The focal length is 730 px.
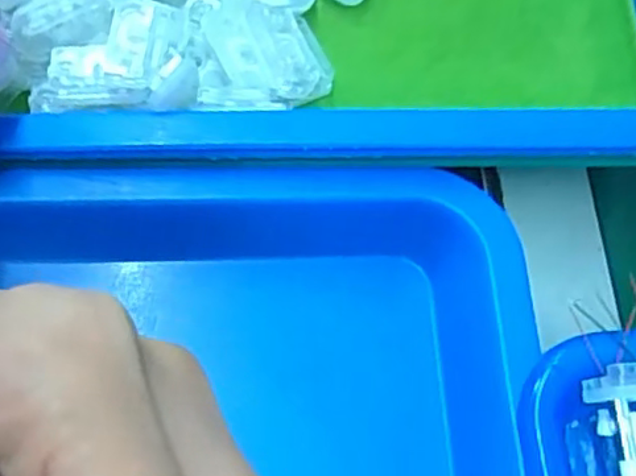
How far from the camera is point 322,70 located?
286 millimetres

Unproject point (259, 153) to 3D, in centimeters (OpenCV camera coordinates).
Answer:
(-2.1, -2.9, 25.4)

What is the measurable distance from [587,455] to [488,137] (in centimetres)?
11.1

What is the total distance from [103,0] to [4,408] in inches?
8.58

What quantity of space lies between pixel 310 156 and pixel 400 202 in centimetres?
3.5

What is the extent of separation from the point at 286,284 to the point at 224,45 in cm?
9.2

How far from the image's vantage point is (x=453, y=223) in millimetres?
264

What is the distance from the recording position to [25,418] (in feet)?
0.29

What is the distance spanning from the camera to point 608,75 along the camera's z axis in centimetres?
32.8

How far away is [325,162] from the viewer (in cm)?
26.1

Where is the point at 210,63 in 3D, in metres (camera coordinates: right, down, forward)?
(-0.042, -0.066, 0.283)

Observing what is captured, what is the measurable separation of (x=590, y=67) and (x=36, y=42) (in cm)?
22.2

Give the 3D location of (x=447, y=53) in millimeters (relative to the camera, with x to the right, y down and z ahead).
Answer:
(50, -72, 306)

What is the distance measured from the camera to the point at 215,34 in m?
0.28

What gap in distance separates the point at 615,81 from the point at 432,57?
8.2 cm

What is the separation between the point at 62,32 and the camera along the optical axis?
26.9cm

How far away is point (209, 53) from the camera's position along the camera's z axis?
0.921 feet

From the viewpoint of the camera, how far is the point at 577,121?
268 millimetres
